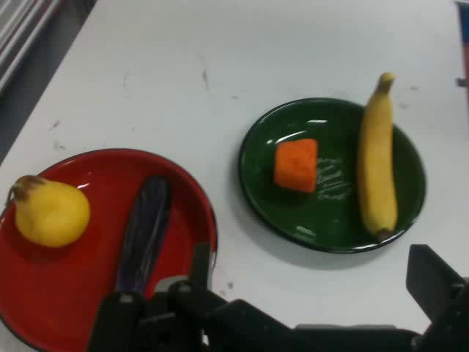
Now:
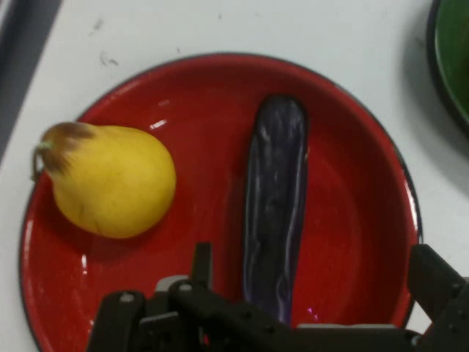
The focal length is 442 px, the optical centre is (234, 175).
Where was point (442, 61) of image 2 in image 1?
[245, 166]
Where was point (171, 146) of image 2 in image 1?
[91, 199]
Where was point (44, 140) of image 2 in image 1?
[17, 182]
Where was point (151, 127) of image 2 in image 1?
[80, 186]
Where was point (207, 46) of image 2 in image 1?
[122, 144]
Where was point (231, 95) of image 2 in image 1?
[131, 173]
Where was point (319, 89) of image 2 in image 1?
[179, 174]
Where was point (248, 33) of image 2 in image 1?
[149, 139]
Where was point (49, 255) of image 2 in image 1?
[4, 255]
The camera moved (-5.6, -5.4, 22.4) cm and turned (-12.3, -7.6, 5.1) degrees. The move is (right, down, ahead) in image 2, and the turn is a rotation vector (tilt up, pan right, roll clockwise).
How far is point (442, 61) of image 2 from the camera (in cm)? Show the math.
In image 1: (245, 166)
Lens distortion: small
Without the rotation = (245, 166) rotated by (12.3, 7.6, -5.1) degrees = (300, 65)
Shift in x = 300 - 442 = -142 px
Pixels from centre = 300 - 234 = 66 px
Depth = (focal length * move right - pixels from centre * move ahead) / shift = (442 * (-5.6) - 66 * 22.4) / (-142) = (-2475.2 - 1478.4) / (-142) = -3953.6 / (-142) = 27.8 cm
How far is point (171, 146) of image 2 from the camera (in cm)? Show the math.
In image 1: (91, 199)
Lens distortion: small
Without the rotation = (91, 199) rotated by (12.3, 7.6, -5.1) degrees = (151, 114)
Shift in y = 114 - 146 = -32 px
Pixels from centre = 114 - 175 = -61 px
Depth = (focal length * move down - pixels from centre * move ahead) / shift = (442 * (-5.4) - (-61) * 22.4) / (-32) = (-2386.8 - (-1366.4)) / (-32) = -1020.4 / (-32) = 31.9 cm
